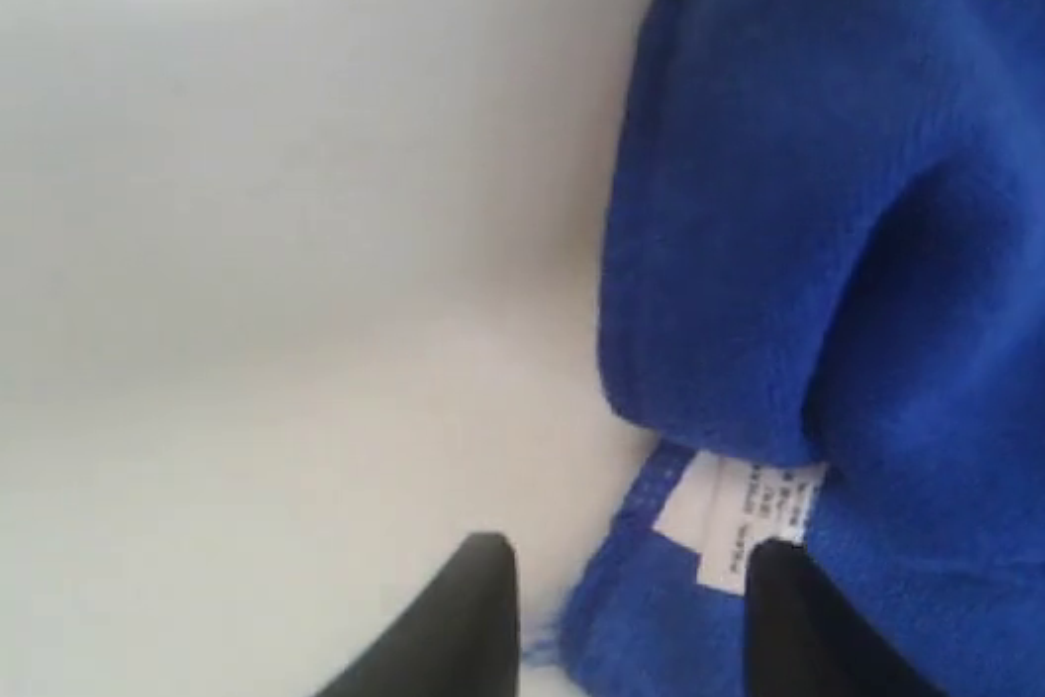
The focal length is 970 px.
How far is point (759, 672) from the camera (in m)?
0.10
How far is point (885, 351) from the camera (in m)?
0.14
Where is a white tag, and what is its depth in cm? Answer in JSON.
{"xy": [727, 503], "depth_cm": 14.5}
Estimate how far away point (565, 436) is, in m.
0.14
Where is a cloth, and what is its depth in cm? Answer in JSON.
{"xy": [939, 216], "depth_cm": 14.2}
